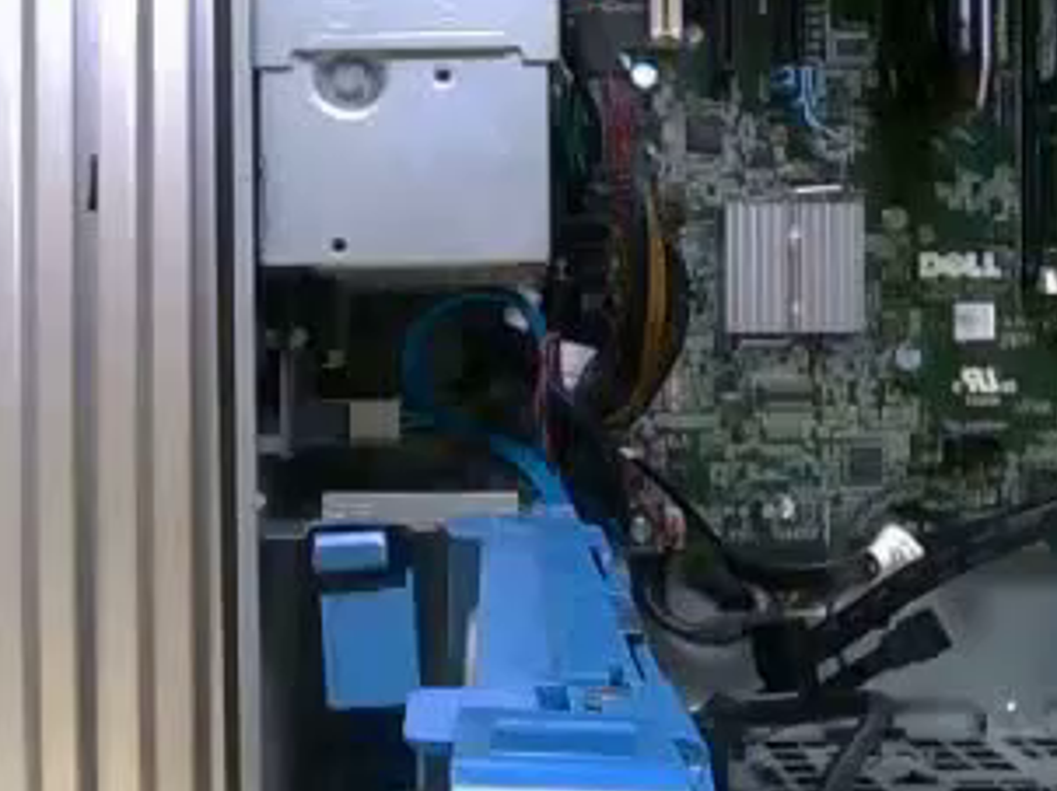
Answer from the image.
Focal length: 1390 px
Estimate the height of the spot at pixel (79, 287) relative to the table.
0 cm
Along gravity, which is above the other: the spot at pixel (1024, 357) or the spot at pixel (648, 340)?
the spot at pixel (648, 340)
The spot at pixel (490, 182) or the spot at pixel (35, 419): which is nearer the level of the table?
the spot at pixel (35, 419)
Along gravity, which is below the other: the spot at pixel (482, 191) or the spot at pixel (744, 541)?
the spot at pixel (744, 541)
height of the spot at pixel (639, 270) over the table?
9 cm
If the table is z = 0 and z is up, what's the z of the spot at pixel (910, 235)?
2 cm
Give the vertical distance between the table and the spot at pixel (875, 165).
2 cm
